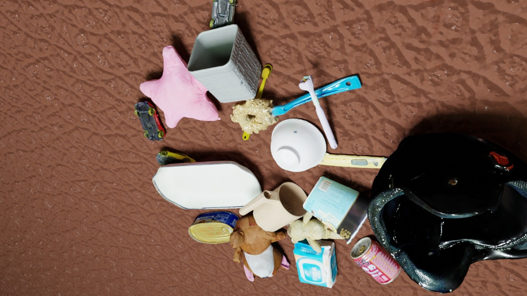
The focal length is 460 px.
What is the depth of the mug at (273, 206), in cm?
103.1
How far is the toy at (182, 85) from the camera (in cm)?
95.7
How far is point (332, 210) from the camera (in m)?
0.90
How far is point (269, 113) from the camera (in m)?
0.85
